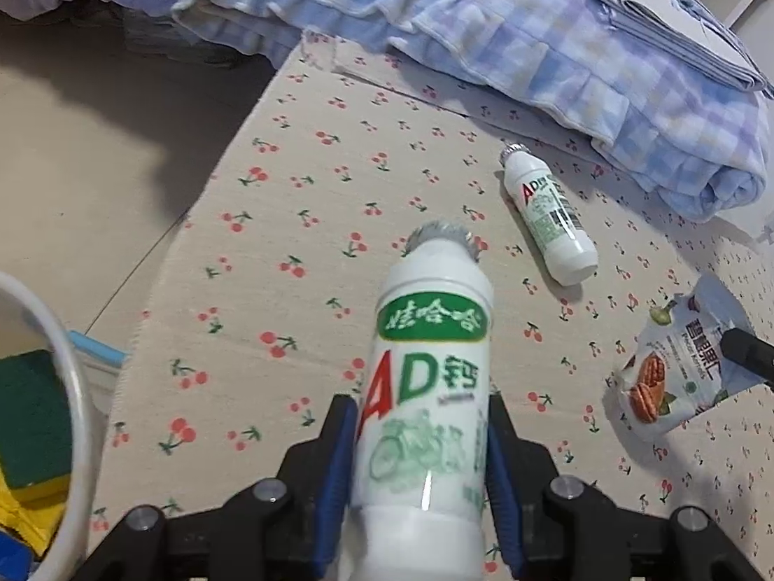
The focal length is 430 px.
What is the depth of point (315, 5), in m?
0.330
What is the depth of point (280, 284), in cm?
21.4
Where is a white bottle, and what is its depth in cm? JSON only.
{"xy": [412, 544], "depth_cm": 7.5}
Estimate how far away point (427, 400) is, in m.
0.095
